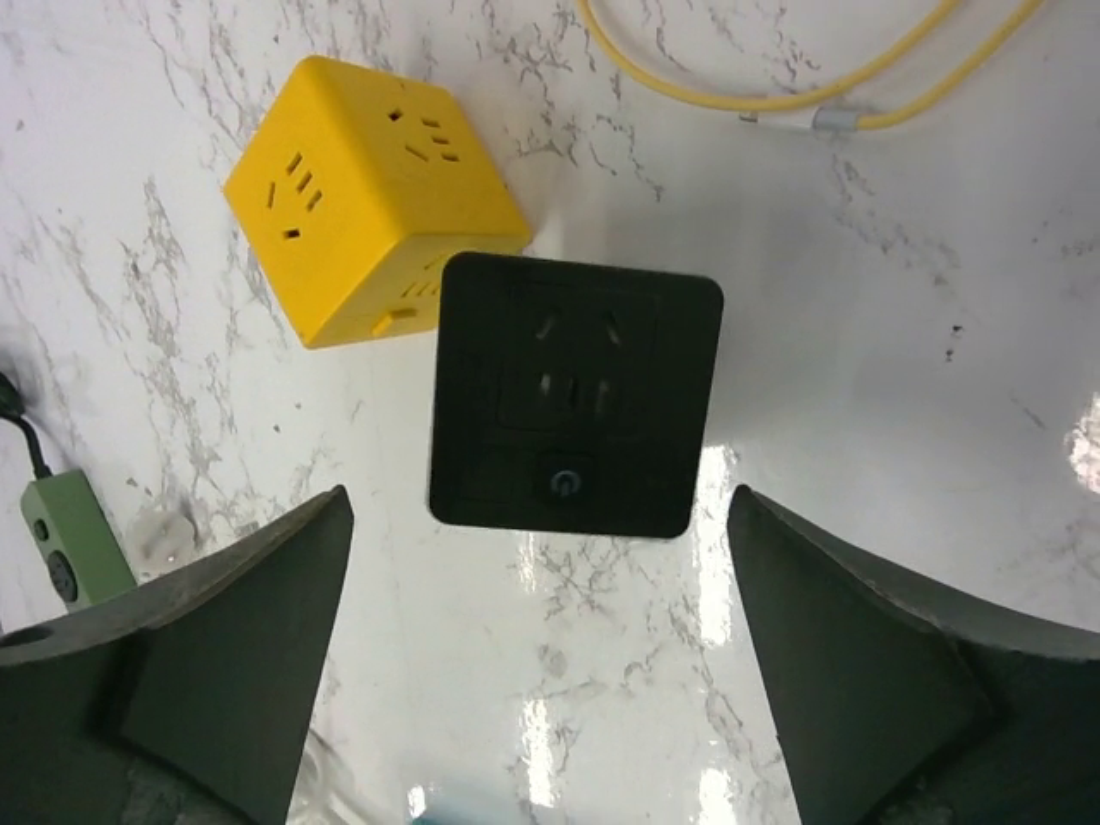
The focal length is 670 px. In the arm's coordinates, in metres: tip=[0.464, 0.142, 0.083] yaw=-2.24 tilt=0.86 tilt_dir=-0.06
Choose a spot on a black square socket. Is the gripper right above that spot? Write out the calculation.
Black square socket: at (576, 406)
Spot straight below the gripper: (538, 507)
Gap right in the picture ~ 0.008 m
Gap up in the picture ~ 0.023 m
Picture right, in the arm's axes = (cos(yaw), sin(yaw)) = (cos(-2.24), sin(-2.24)) = (-0.620, -0.784)
Picture up, in the arm's axes = (-sin(yaw), cos(yaw)) = (0.784, -0.620)
Move = gap right * picture right + gap up * picture up = 0.008 * (-0.620, -0.784) + 0.023 * (0.784, -0.620) = (0.013, -0.021) m
Goal = tip + move = (0.464, 0.142) + (0.013, -0.021) = (0.477, 0.121) m
Length of the move = sqrt(0.013**2 + (-0.021)**2) = 0.025 m
Lined up (within 0.02 m)? 0.025 >= 0.02, so no
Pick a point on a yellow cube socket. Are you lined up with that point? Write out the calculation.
Yellow cube socket: at (370, 189)
Spot straight below the gripper: (538, 507)
Gap right in the picture ~ -0.057 m
Gap up in the picture ~ 0.072 m
Picture right, in the arm's axes = (cos(yaw), sin(yaw)) = (cos(-2.24), sin(-2.24)) = (-0.620, -0.784)
Picture up, in the arm's axes = (-sin(yaw), cos(yaw)) = (0.784, -0.620)
Move = gap right * picture right + gap up * picture up = -0.057 * (-0.620, -0.784) + 0.072 * (0.784, -0.620) = (0.092, 0.000) m
Goal = tip + move = (0.464, 0.142) + (0.092, 0.000) = (0.556, 0.142) m
Length of the move = sqrt(0.092**2 + 0.000**2) = 0.092 m
Lined up (within 0.02 m)? 0.092 >= 0.02, so no
